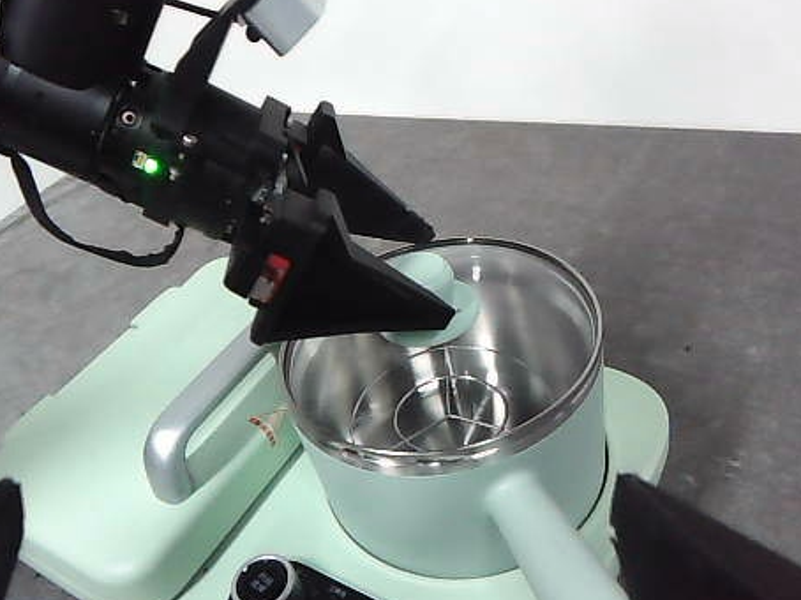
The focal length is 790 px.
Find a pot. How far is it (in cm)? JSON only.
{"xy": [496, 468], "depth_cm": 33.7}
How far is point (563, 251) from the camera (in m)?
0.644
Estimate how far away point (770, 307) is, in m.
0.538
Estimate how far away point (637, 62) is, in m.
0.728
